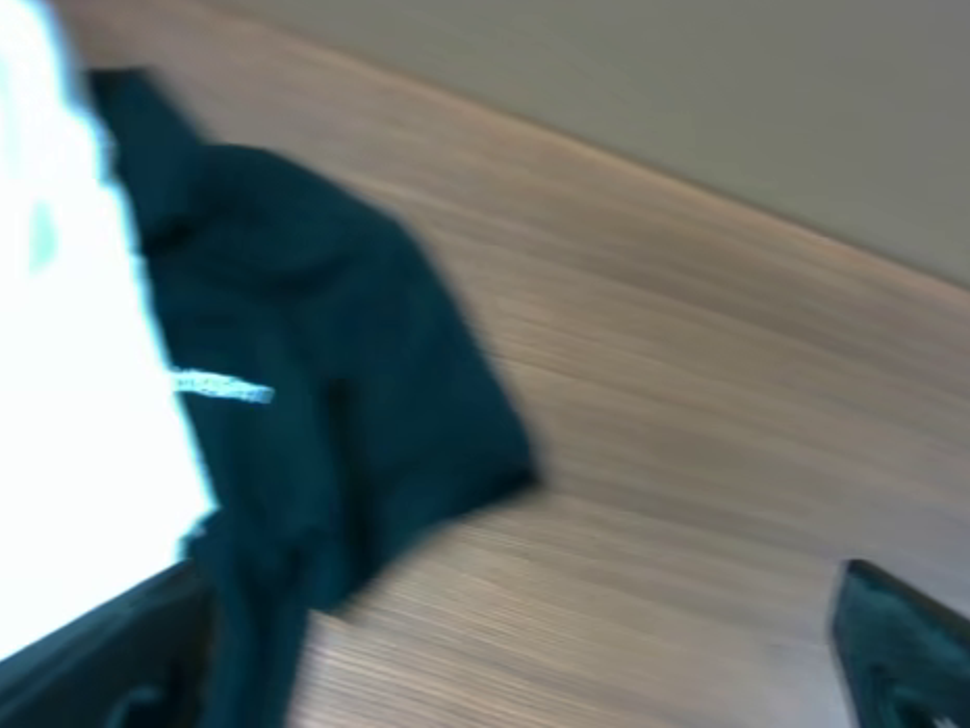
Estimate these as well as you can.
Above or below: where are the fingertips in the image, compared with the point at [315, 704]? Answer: In the image, the fingertips are above the point at [315, 704].
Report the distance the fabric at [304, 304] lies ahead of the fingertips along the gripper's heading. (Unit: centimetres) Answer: About 25.2 centimetres.
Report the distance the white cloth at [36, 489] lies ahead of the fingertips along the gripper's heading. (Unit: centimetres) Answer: About 15.9 centimetres.
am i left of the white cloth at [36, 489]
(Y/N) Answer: N
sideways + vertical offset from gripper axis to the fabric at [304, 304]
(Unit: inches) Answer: In the tool frame, pointing the fingers straight at the fabric at [304, 304] calls for a shift of 4.5 inches to the left and 2.2 inches down.
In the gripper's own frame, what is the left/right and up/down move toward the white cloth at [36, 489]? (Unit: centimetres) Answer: Shift 20.9 centimetres to the left and 10.4 centimetres down.
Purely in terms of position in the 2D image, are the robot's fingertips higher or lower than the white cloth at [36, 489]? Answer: The robot's fingertips are lower in the 2D image.
